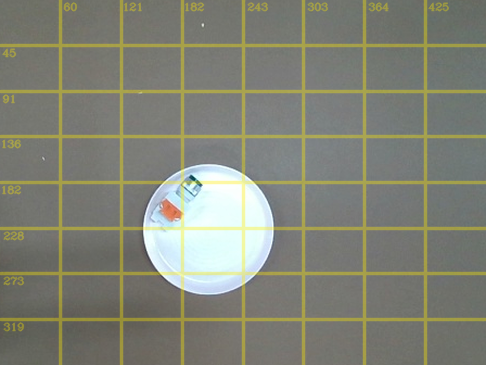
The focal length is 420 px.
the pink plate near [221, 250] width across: 187 mm
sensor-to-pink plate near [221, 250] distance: 612 mm
